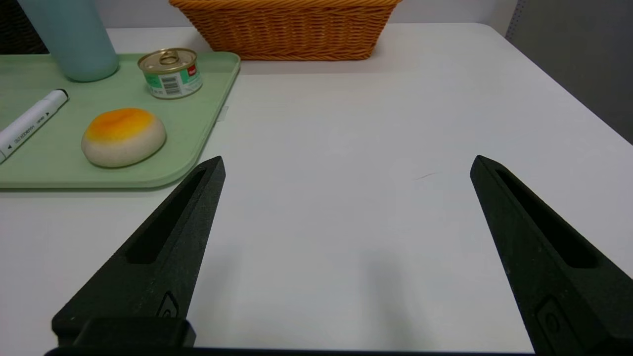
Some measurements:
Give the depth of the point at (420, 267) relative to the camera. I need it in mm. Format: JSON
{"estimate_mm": 207}
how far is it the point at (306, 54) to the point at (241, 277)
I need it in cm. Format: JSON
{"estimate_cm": 33.9}
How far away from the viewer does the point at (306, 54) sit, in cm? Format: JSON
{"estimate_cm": 44.5}
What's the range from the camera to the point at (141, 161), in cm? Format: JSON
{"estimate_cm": 28.8}
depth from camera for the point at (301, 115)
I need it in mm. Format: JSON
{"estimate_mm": 342}
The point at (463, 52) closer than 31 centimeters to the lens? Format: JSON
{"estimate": false}
